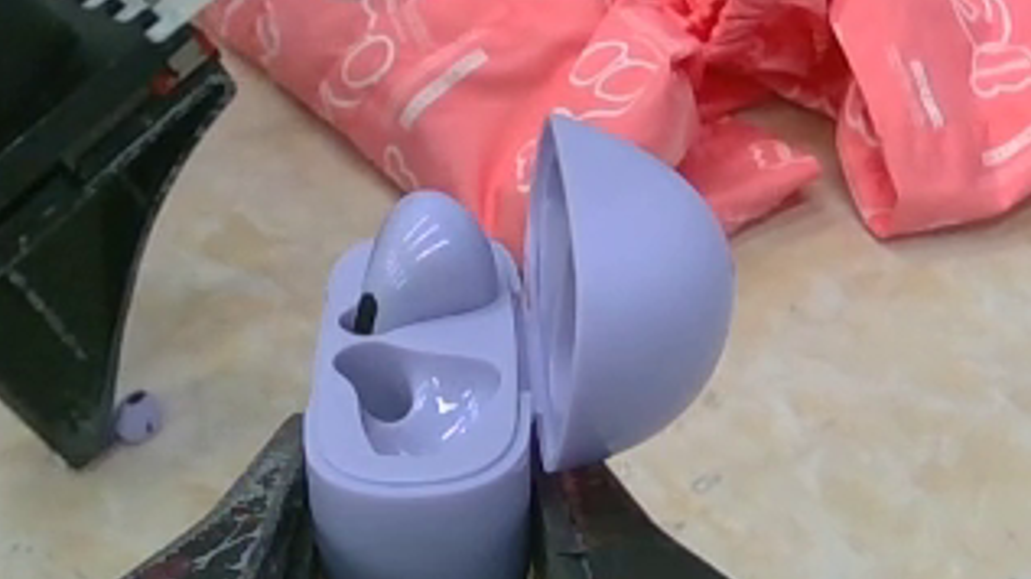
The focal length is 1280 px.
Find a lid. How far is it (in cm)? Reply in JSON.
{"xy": [626, 248], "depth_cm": 11.0}
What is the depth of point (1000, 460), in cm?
40.3
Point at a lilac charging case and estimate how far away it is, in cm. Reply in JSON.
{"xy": [430, 417], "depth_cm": 11.7}
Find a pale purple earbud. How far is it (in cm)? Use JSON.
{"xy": [430, 271], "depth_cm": 12.7}
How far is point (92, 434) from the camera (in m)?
0.36
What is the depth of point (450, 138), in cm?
46.1
